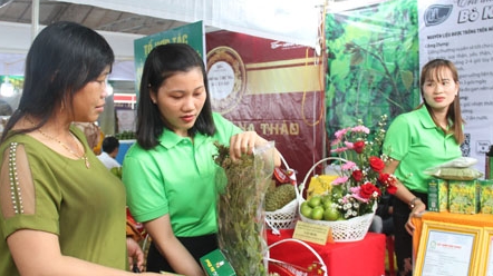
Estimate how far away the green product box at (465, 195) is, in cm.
179.5
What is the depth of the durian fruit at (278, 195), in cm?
218.0
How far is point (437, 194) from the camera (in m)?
1.854
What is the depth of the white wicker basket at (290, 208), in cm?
212.5
